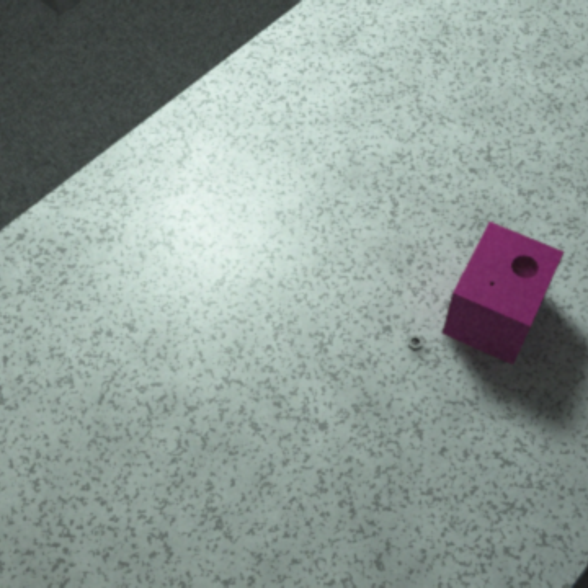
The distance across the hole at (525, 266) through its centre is 2.4 centimeters.
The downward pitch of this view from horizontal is 60°.
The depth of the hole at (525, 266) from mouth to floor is 1.3 centimeters.
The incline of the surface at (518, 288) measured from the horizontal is 0°.
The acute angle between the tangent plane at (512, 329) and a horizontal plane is 89°.
